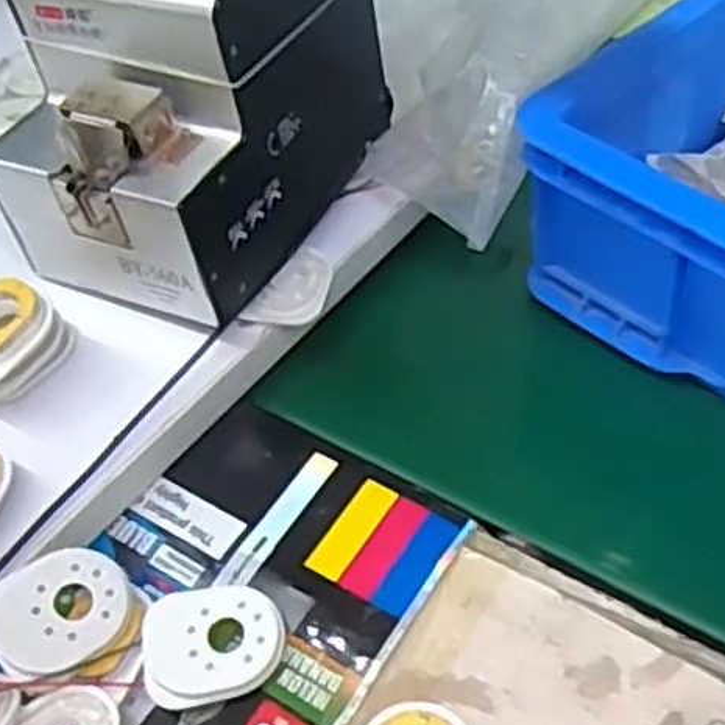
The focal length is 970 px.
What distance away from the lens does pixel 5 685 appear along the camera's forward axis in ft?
1.280

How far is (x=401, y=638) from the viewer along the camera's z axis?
0.407 metres

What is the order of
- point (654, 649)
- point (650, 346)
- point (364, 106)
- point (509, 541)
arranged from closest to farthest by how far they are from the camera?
1. point (654, 649)
2. point (509, 541)
3. point (650, 346)
4. point (364, 106)

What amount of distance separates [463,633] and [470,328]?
10.46 inches

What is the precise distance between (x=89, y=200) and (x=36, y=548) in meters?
0.160

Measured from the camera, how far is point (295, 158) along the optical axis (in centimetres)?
49.6

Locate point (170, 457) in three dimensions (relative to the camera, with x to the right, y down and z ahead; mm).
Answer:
(-92, 46, 474)

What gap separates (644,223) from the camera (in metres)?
0.437

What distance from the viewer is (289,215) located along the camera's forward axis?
50.7 cm

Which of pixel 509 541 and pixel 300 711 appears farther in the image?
pixel 509 541

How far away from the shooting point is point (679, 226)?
42.7 centimetres

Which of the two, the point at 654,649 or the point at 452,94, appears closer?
the point at 654,649

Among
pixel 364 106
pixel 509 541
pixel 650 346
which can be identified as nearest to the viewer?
pixel 509 541

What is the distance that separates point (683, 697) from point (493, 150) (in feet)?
0.838

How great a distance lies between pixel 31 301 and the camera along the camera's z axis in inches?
18.28

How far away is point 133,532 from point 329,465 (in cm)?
9.5

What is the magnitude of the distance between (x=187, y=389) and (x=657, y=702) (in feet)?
0.831

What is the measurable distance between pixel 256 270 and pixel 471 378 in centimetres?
20.0

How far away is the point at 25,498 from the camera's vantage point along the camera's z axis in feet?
1.407

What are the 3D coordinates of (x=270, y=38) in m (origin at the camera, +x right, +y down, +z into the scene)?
(-0.042, -0.148, 0.446)

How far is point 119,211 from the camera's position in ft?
1.488

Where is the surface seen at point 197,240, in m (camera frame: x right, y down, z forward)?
(-0.074, -0.055, 0.443)

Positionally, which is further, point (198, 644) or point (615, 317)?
point (615, 317)
